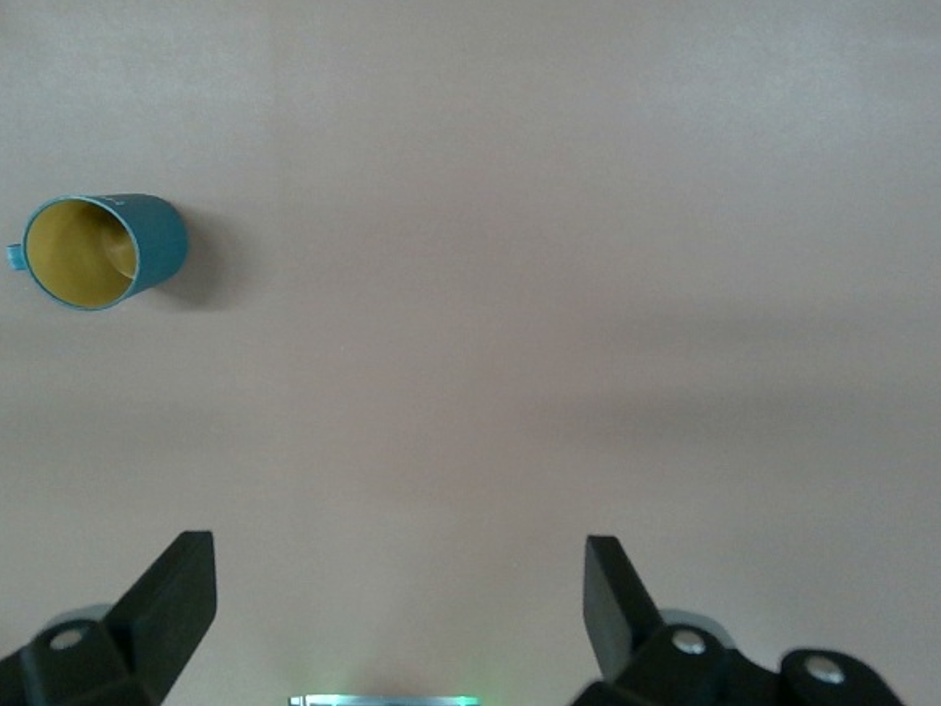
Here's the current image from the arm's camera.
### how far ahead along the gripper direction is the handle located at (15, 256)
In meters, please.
0.309 m

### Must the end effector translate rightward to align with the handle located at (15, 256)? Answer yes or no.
no

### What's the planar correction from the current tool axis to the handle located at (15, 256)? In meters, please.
left 0.305 m and up 0.072 m

